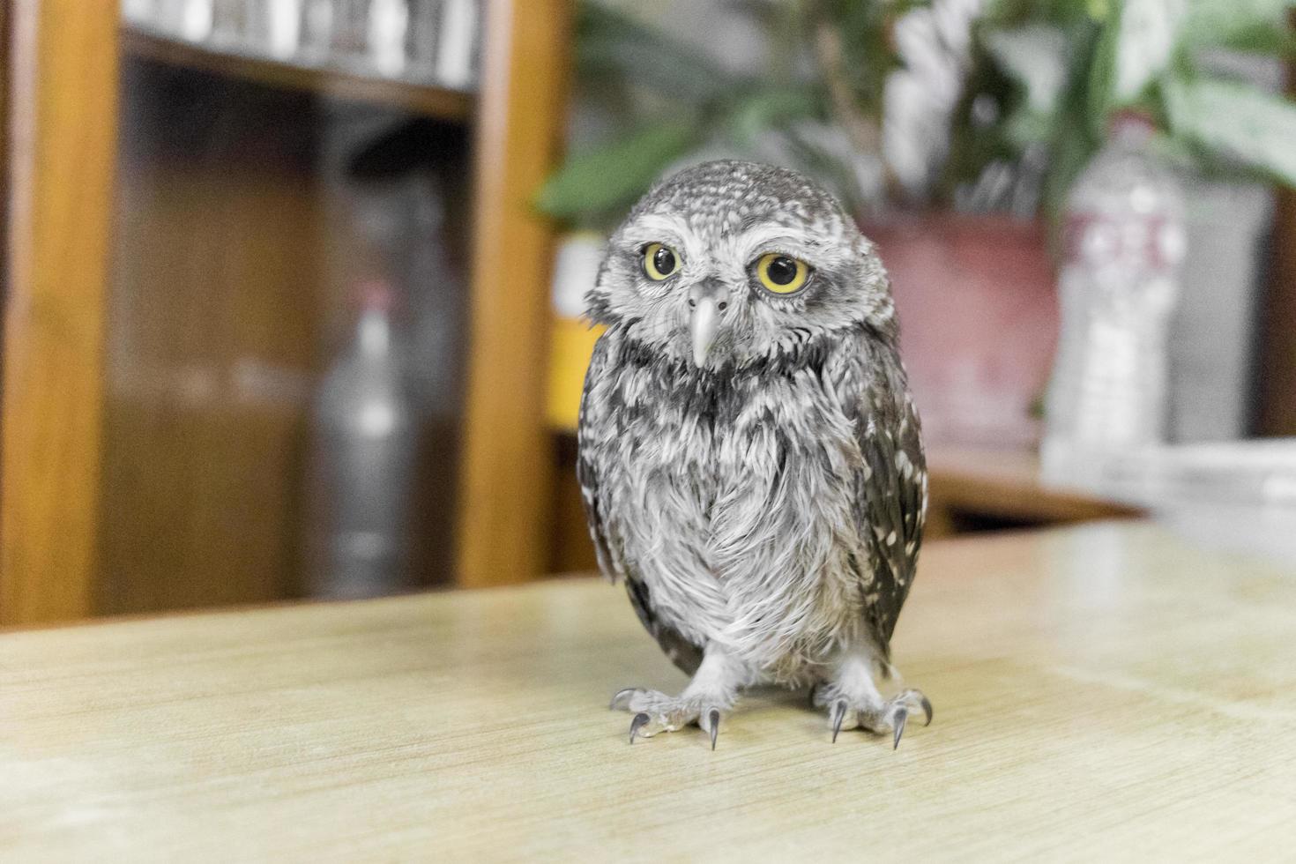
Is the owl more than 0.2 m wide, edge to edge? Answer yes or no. no
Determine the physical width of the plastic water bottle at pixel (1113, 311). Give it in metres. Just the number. 0.08
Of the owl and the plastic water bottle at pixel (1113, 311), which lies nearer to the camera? owl
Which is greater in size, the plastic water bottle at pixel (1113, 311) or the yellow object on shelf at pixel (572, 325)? plastic water bottle
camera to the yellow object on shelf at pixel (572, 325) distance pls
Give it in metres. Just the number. 1.34
